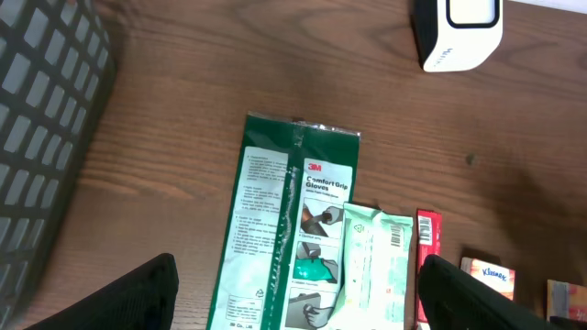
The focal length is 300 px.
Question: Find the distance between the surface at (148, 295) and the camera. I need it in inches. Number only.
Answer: 3.1

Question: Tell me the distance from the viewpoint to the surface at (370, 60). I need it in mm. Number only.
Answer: 402

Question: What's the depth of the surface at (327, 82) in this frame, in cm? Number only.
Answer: 38.6

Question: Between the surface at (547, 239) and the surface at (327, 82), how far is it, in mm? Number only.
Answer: 343

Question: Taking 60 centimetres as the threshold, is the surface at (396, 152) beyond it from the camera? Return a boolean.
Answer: False

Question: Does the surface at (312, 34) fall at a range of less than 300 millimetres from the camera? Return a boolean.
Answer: False

